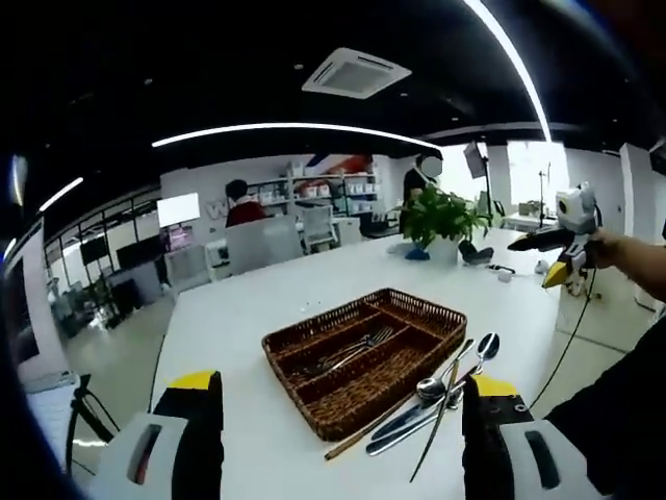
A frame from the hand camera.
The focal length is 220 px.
<question>From the camera, how far is the surface at (205, 202)?
(1) 13.1 feet
(2) 8.1 feet</question>
<answer>(1)</answer>
<question>What is the Euclidean distance between the surface at (387, 183) and the surface at (342, 120)?
(1) 8.1 feet
(2) 13.4 feet</question>
<answer>(1)</answer>
<question>Tell me: the surface at (304, 289) or the surface at (339, 371), which is nearer the camera?
(1) the surface at (304, 289)
(2) the surface at (339, 371)</question>
<answer>(2)</answer>
